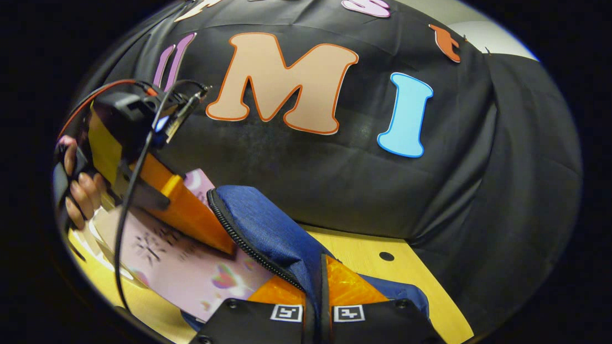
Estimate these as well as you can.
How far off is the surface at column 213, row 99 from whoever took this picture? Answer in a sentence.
Relative to the camera, the surface at column 213, row 99 sits at a depth of 403 millimetres.
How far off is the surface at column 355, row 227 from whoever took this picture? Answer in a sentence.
Relative to the camera, the surface at column 355, row 227 sits at a depth of 551 millimetres.
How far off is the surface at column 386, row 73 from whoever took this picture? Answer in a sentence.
Relative to the camera, the surface at column 386, row 73 sits at a depth of 410 millimetres.
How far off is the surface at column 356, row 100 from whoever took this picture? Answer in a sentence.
Relative to the camera, the surface at column 356, row 100 sits at a depth of 429 millimetres.
